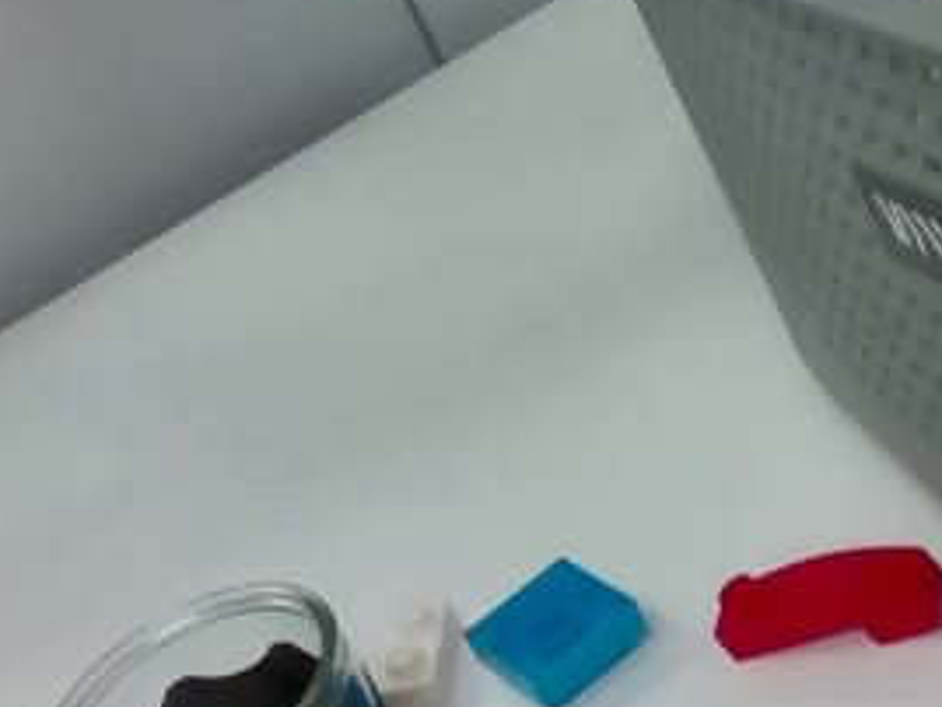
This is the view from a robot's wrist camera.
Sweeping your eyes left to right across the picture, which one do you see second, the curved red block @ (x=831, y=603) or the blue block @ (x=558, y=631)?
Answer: The curved red block
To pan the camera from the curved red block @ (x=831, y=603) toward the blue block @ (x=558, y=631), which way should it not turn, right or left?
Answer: Right
